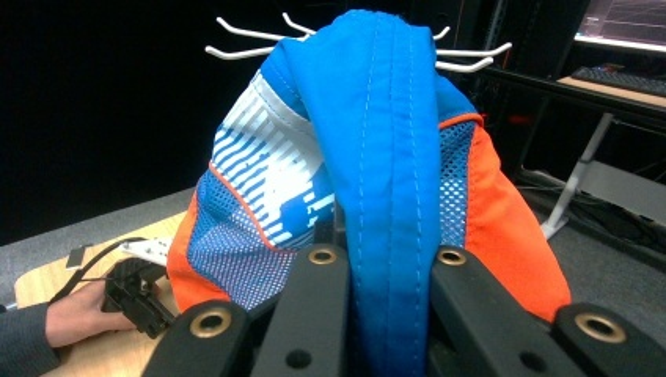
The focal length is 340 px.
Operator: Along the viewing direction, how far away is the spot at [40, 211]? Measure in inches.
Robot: It's about 54.5 in away.
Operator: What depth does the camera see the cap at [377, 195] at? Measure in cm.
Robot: I'd say 8.0 cm.
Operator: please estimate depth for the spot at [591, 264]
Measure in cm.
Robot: Depth: 145.5 cm.
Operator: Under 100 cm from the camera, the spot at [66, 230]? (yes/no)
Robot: no
